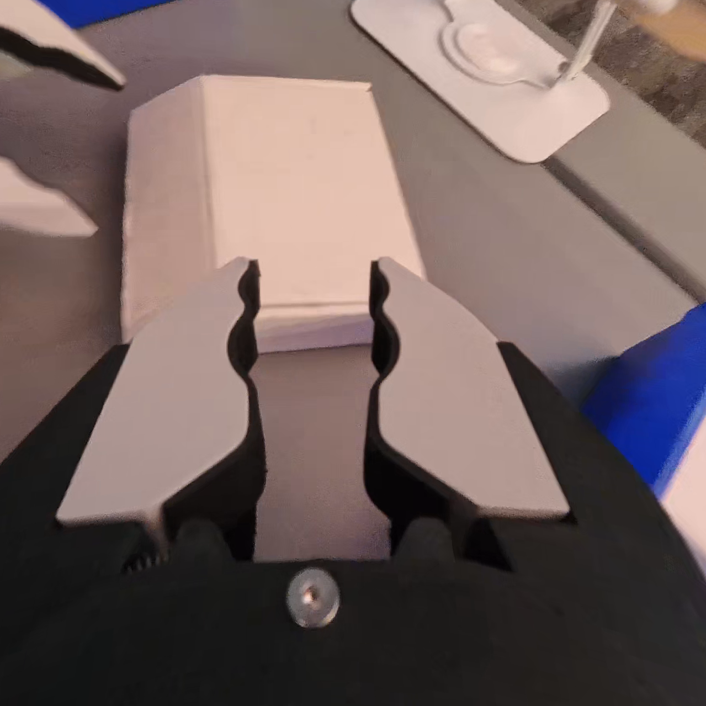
distant one of the spot at 106,292, the spot at 47,604 ... The spot at 106,292.
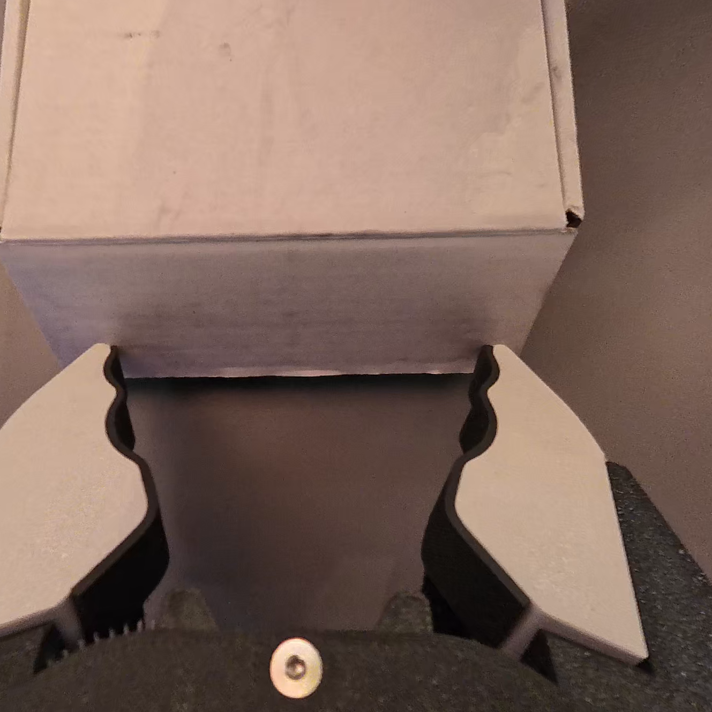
distant one of the spot at 554,537, the spot at 198,331 ... The spot at 198,331.
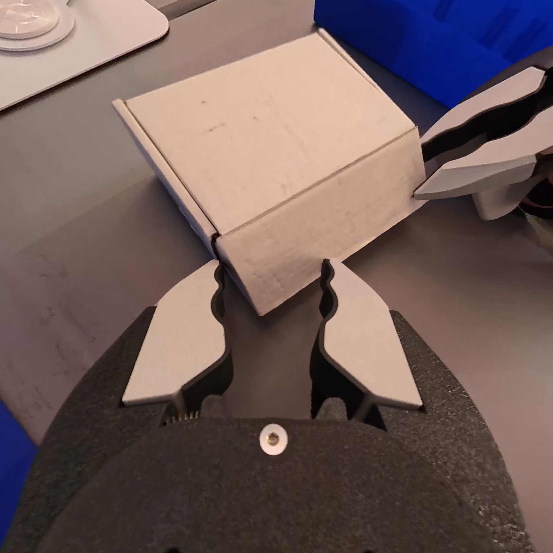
distant one of the spot at 258,154, the spot at 516,404 ... The spot at 516,404.
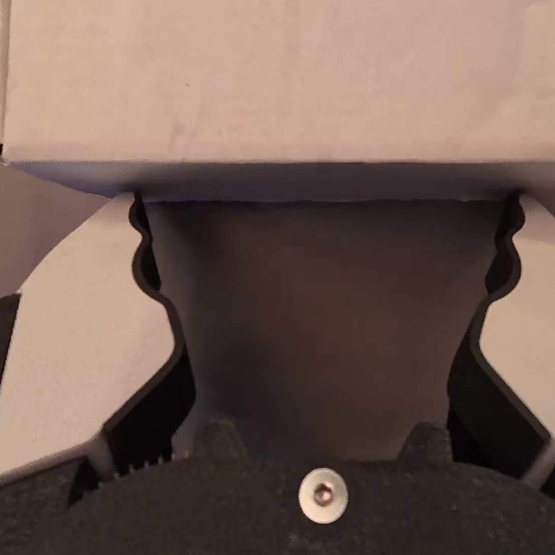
distant one of the spot at 463,34, the spot at 262,417 ... The spot at 262,417.
